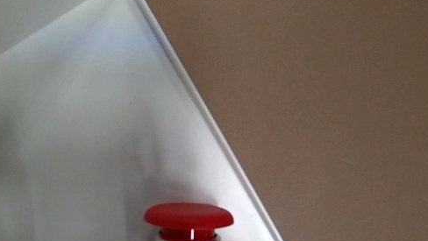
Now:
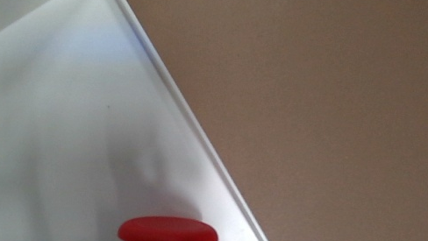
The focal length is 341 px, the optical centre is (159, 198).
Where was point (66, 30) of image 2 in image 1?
[93, 32]
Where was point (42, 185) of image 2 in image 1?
[72, 174]
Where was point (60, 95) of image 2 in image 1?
[89, 92]
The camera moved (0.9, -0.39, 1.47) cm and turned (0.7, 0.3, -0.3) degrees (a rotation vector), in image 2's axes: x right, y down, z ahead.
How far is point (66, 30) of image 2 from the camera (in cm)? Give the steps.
Same point in image 1: (93, 32)
Lens distortion: small
Corrected for the turn = (93, 32) rotated by (-0.7, -0.3, 0.3) degrees = (92, 37)
Parallax in x = 92 - 66 = 26 px
Pixels from centre = 92 - 159 = -67 px
Depth = (focal length * move right - pixels from centre * move ahead) / parallax = (341 * 0.9 - (-67) * 1.47) / 26 = (306.9 - (-98.49)) / 26 = 405.39 / 26 = 15.6 cm
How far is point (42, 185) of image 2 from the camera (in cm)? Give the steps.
Same point in image 1: (72, 174)
Lens distortion: small
Corrected for the turn = (72, 174) rotated by (-0.7, -0.3, 0.3) degrees = (70, 178)
Parallax in x = 70 - 42 = 28 px
Pixels from centre = 70 - 159 = -89 px
Depth = (focal length * move right - pixels from centre * move ahead) / parallax = (341 * 0.9 - (-89) * 1.47) / 28 = (306.9 - (-130.83)) / 28 = 437.73 / 28 = 15.6 cm
